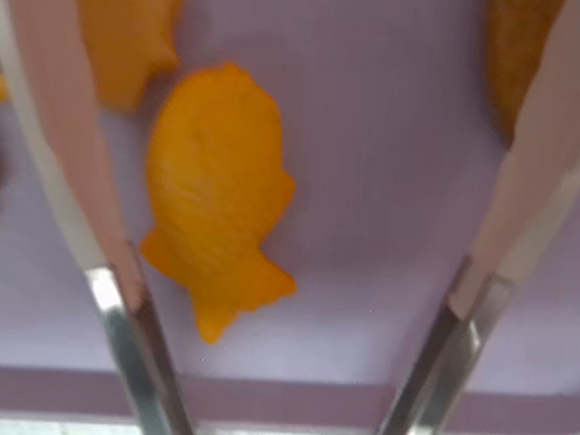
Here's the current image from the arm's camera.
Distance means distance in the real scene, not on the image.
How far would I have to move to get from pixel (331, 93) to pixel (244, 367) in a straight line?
76 millimetres.

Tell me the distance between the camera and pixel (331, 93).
160 millimetres.

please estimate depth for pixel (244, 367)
163 millimetres.

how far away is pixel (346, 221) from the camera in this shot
164 millimetres.

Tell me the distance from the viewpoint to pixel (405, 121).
163 millimetres.

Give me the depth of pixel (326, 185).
163 millimetres.

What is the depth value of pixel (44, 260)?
155 millimetres.

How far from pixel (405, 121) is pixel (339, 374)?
70 millimetres.

